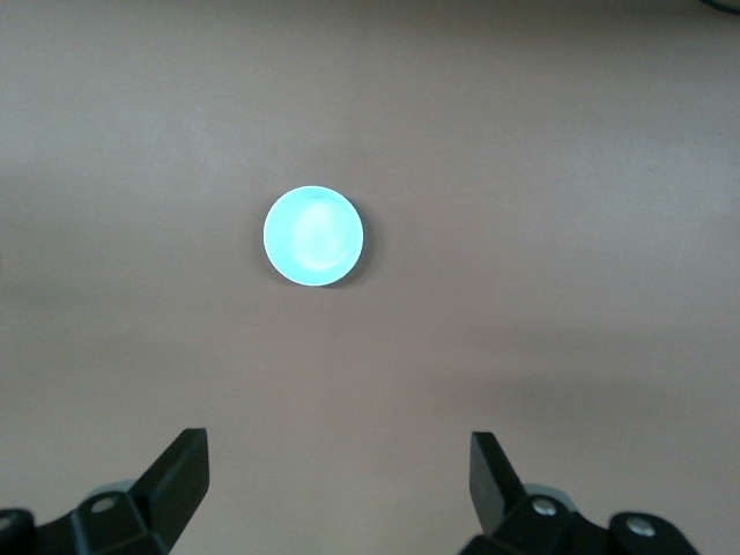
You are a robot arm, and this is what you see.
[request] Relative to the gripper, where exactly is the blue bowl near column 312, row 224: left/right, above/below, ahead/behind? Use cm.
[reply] left: 6.2 centimetres; up: 8.1 centimetres; forward: 42.4 centimetres
